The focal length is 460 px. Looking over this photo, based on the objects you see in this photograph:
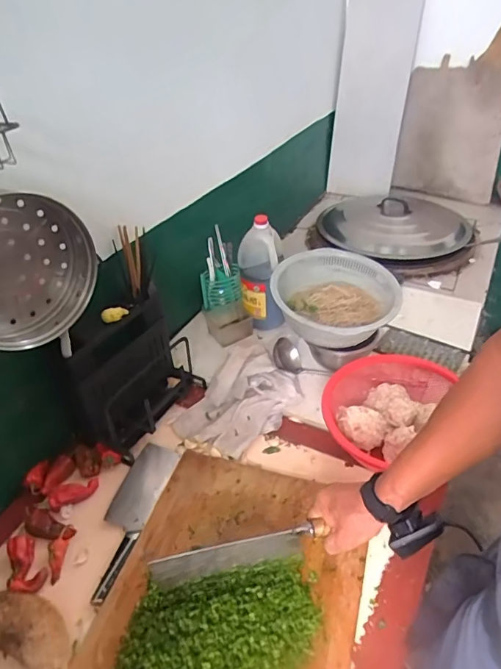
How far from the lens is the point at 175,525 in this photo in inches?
31.35

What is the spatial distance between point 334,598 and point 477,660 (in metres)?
0.362

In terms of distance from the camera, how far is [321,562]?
2.390ft

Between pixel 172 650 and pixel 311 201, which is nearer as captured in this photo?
pixel 172 650

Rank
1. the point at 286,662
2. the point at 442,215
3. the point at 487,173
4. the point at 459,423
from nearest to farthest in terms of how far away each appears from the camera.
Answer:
the point at 459,423 → the point at 286,662 → the point at 442,215 → the point at 487,173

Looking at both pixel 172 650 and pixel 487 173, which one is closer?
pixel 172 650

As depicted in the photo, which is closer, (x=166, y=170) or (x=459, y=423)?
(x=459, y=423)

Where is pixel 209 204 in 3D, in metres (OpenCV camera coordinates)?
(-0.112, -0.358, 1.266)

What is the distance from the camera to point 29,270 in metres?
0.756

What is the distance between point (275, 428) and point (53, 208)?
1.933ft

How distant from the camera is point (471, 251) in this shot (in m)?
1.518

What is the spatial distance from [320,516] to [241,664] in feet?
0.689

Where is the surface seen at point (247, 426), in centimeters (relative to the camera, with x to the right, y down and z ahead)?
(-0.5, 19.0, 96.0)

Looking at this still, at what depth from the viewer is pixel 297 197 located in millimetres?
1810

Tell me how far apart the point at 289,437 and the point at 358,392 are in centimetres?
18.2

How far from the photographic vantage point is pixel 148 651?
0.626 m

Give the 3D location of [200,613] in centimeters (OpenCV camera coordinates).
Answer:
(-7.1, 39.4, 65.3)

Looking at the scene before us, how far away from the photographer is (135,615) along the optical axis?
669 millimetres

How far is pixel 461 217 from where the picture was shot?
1.717 meters

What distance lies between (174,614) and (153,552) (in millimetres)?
127

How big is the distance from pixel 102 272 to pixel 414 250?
105.9 cm

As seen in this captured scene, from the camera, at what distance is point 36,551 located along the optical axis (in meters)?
0.766

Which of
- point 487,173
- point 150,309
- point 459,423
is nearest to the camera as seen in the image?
point 459,423
